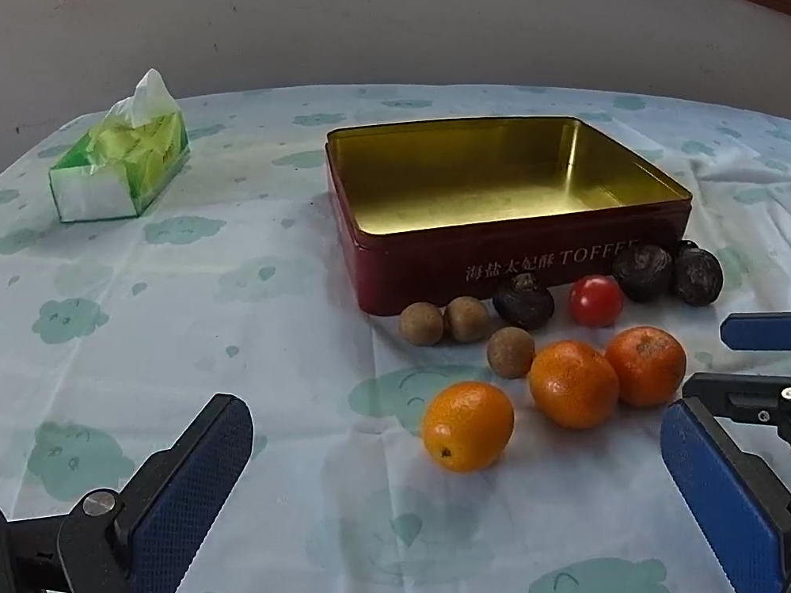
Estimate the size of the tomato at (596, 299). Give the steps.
True span ≈ 2.9 cm
Edge pixels: (596, 275), (596, 326)
Span in pixels = 326 − 275 = 51 px
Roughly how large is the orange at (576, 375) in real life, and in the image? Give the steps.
True span ≈ 3.7 cm
Edge pixels: (560, 424), (587, 344)
Span in pixels = √((587 − 560)² + (424 − 344)²) = 84 px
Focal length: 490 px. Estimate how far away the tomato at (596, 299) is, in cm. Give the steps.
Distance from the camera = focal length × true span ÷ span in pixels = 490 × 2.9 ÷ 51 = 27.9 cm
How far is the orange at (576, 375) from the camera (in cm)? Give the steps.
Distance from the camera = focal length × true span ÷ span in pixels = 490 × 3.7 ÷ 84 = 21.6 cm
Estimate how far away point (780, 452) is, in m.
0.194
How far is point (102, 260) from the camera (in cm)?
29.7
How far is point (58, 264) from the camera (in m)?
0.287
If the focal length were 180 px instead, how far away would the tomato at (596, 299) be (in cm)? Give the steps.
Distance from the camera = focal length × true span ÷ span in pixels = 180 × 2.9 ÷ 51 = 10.2 cm
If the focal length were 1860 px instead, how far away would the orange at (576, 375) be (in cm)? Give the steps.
Distance from the camera = focal length × true span ÷ span in pixels = 1860 × 3.7 ÷ 84 = 81.9 cm
